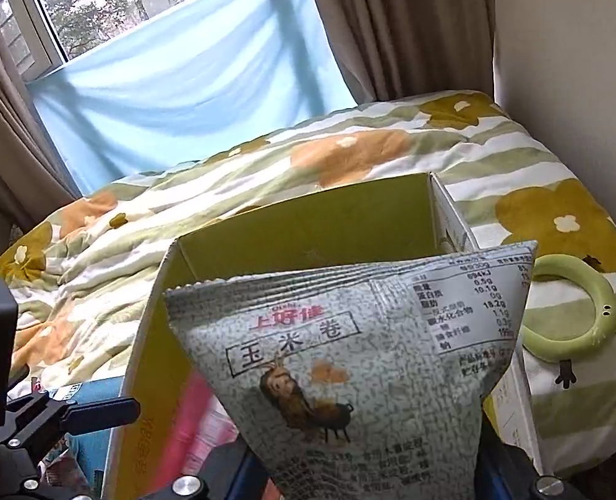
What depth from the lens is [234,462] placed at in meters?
0.084

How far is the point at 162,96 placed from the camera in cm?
131.9

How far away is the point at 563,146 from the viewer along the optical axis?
32.86 inches

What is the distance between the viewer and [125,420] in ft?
0.622

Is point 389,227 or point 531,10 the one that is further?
point 531,10

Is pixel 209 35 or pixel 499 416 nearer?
pixel 499 416

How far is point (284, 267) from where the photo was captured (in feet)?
1.166

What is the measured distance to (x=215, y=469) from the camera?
0.270ft

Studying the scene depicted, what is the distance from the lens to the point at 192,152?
1.460 meters

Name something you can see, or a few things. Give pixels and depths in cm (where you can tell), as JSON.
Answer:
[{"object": "flowered quilt", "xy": [339, 158], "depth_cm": 88.0}, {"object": "grey speckled corn-roll bag", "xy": [357, 405], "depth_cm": 8.0}, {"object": "green ring toy", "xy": [576, 320]}]

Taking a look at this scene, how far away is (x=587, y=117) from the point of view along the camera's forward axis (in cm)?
67.7

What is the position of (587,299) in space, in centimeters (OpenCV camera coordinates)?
(40.8, 5.8, 44.7)

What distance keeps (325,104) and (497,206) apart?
37.43 inches

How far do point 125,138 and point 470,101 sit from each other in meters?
1.276

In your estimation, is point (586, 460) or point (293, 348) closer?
point (293, 348)

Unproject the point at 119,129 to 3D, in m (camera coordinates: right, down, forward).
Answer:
(-0.774, -0.515, 1.367)

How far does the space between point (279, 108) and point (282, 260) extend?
3.908 ft

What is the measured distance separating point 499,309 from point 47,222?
4.768ft
